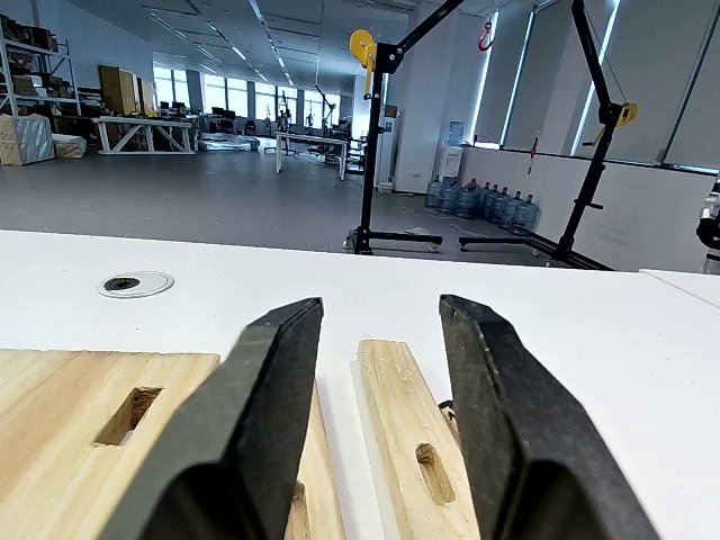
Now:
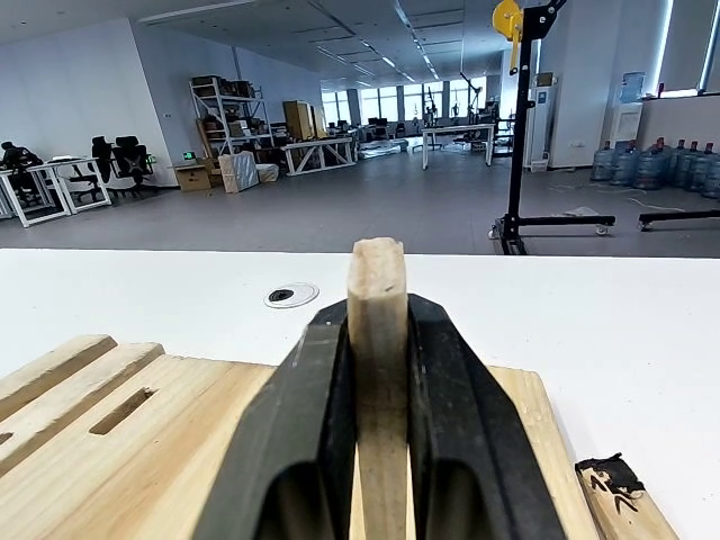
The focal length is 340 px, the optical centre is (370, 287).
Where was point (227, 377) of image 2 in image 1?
[71, 367]
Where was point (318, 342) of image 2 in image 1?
moved
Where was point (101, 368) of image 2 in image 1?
out of view
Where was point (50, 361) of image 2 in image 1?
out of view
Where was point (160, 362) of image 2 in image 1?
out of view
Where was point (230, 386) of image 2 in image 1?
[73, 377]
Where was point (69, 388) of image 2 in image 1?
out of view
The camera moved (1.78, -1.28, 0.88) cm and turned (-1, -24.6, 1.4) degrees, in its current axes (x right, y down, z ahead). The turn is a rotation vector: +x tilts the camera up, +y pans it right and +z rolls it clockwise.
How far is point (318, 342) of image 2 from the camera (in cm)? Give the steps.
Match in image 1: it moved, so can't triangulate
Depth ≈ 7.0 cm
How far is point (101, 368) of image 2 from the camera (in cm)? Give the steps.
Match in image 1: out of view, so can't triangulate
Depth ≈ 18.8 cm
